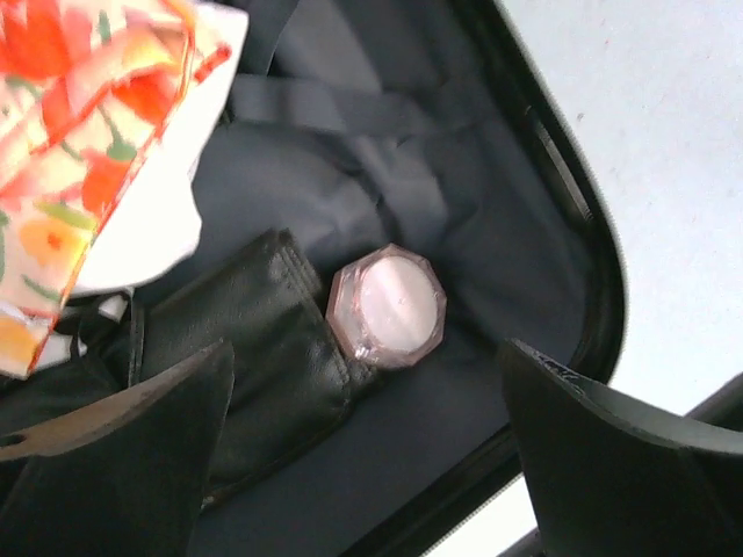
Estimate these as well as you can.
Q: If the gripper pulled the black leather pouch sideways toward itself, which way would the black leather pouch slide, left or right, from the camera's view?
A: right
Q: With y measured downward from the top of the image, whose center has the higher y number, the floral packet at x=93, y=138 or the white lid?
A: the white lid
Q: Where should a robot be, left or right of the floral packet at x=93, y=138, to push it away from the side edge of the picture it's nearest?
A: left
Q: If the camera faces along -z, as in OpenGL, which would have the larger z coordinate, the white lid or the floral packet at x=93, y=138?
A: the floral packet
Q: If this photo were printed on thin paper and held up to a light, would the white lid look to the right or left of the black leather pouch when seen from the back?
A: left
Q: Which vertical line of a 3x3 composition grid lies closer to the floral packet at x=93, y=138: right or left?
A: left
